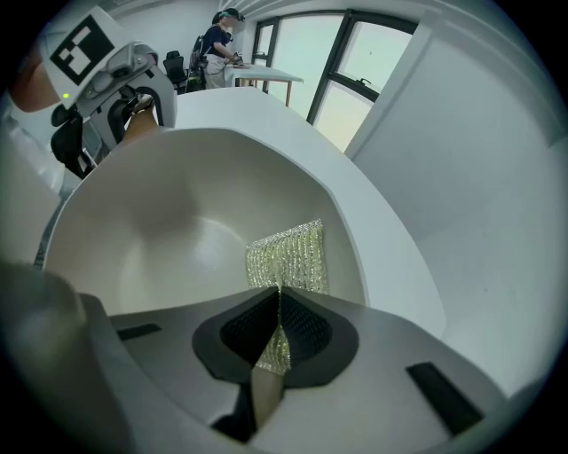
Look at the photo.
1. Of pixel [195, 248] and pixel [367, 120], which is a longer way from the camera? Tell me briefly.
Farther: pixel [367, 120]
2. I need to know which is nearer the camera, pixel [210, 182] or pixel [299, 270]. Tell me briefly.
Going with pixel [299, 270].
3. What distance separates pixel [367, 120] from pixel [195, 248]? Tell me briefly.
That's roughly 53.9 in.
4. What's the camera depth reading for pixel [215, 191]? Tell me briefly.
It's 6.2 in away.
